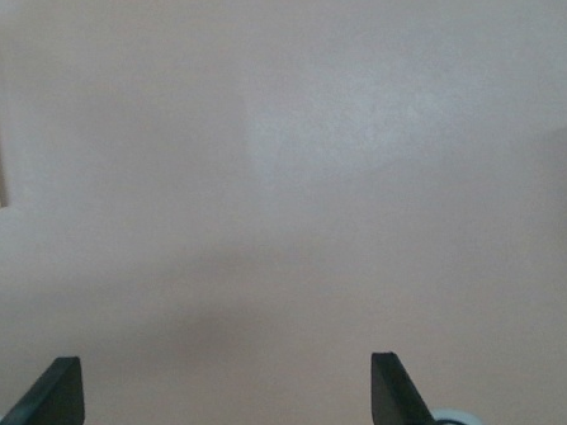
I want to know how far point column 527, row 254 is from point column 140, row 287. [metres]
Best guess: 0.472 metres.
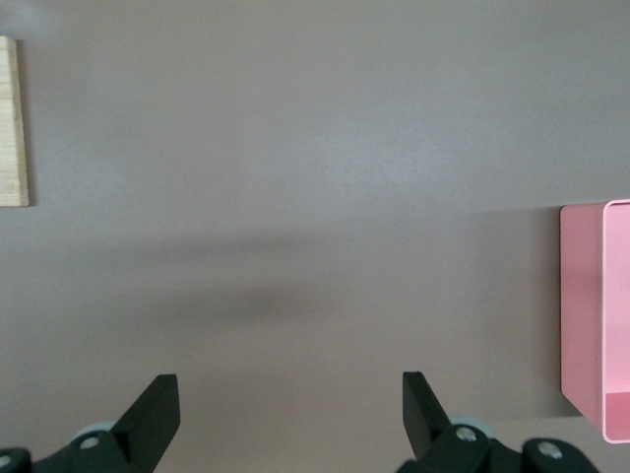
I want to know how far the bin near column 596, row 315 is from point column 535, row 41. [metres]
Best guess: 0.387 metres.
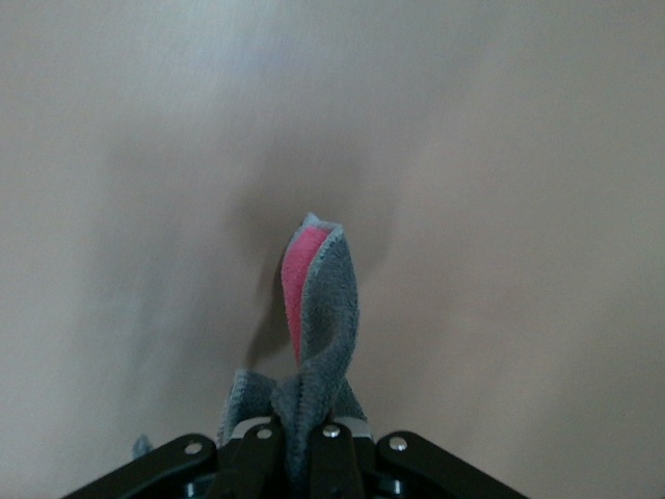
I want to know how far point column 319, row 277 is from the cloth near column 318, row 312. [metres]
Best guess: 0.015 metres.
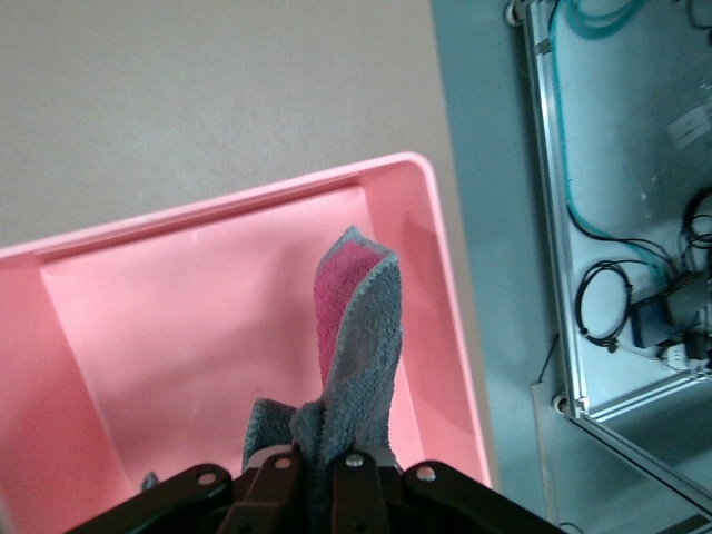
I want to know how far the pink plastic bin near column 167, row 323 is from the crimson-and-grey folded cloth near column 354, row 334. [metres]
Best guess: 0.201 metres.
